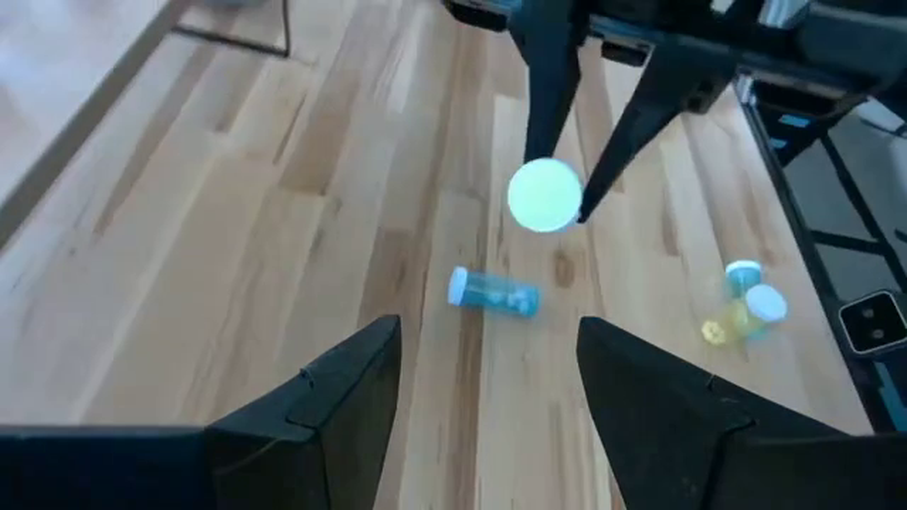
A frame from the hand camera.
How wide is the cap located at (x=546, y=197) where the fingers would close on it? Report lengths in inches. About 1.1 inches
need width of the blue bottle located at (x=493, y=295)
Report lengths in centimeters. About 2.5 centimeters
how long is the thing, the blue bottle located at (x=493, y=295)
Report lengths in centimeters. About 6.9 centimeters
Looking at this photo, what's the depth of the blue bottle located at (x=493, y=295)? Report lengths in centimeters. About 33.0 centimeters
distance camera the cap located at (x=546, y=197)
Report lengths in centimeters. About 17.3 centimeters
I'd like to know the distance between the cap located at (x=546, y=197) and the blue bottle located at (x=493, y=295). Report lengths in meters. About 0.165 meters
